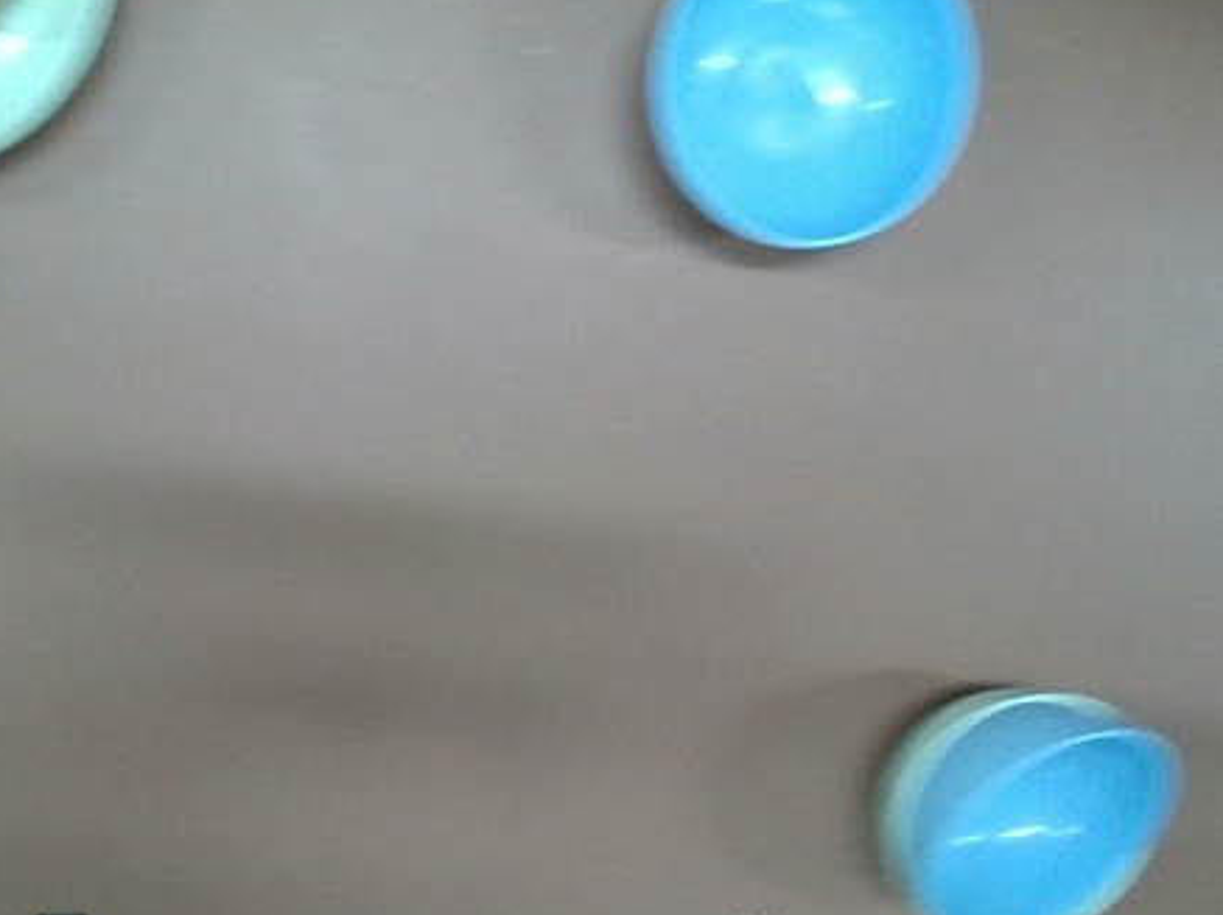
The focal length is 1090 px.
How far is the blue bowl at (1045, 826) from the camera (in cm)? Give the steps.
Real size: about 14.1 cm
Edges: (891, 754), (1136, 876)
Size in the image = sqrt((1136 - 891)^2 + (876 - 754)^2) = 274 px
Depth = focal length * real size / size in the image = 1090 * 14.1 / 274 = 56.1 cm
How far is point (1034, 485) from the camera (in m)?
0.551
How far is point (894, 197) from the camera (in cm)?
46.6
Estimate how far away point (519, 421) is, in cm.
51.6
